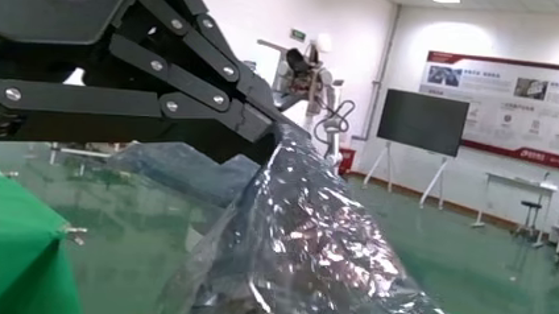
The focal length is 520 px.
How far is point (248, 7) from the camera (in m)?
8.62
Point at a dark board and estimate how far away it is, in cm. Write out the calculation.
Position in the image: (418, 120)
Opposite edges: (416, 146), (429, 95)
Apparent span = √((429 − 416)² + (146 − 95)²) = 53 px
Physical span ≈ 88.2 cm
Distance = focal length × physical span / apparent span = 520 × 88.2 / 53 = 865.4 cm
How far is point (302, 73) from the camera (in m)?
3.45
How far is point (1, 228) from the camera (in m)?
1.15
